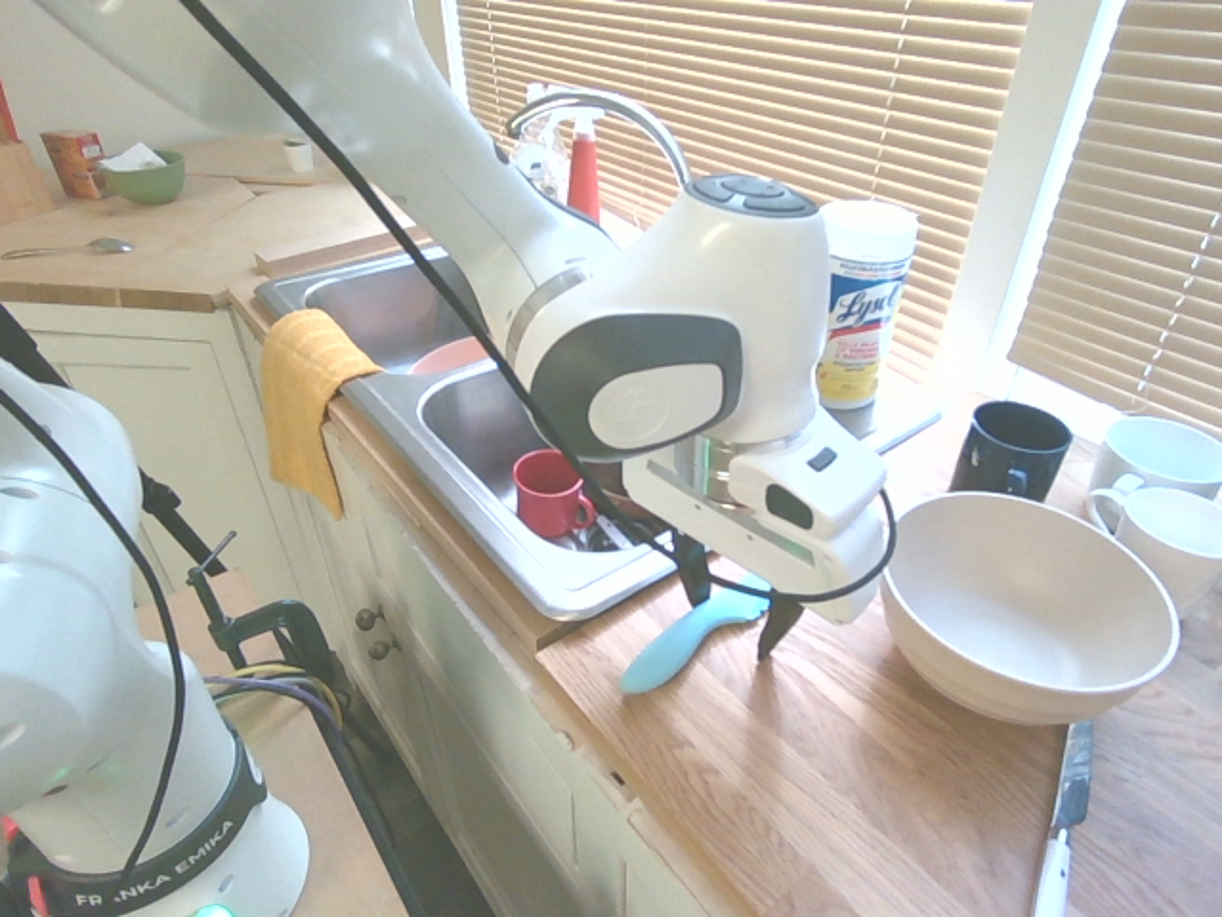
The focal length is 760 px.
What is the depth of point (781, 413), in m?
0.420
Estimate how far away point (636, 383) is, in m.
0.358
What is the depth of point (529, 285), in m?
0.399
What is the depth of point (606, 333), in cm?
35.1
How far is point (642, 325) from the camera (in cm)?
35.4
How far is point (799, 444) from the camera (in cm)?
43.7
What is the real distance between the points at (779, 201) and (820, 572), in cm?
21.9
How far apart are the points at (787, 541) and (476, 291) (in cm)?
24.3
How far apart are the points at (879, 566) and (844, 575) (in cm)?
3.6
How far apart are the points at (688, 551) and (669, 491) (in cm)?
5.8
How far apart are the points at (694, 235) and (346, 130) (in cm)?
16.2
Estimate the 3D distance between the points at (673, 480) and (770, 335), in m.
0.170
